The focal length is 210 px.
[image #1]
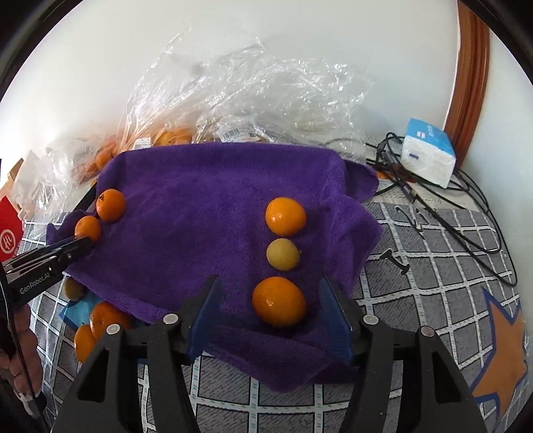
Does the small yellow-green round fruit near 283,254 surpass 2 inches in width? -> no
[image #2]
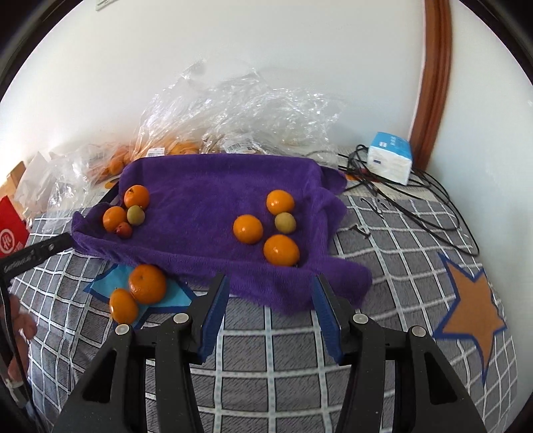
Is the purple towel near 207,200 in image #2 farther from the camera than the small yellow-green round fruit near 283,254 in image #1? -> yes
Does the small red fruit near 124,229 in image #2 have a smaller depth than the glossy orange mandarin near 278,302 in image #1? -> no
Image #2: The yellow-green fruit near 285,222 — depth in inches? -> 8.9
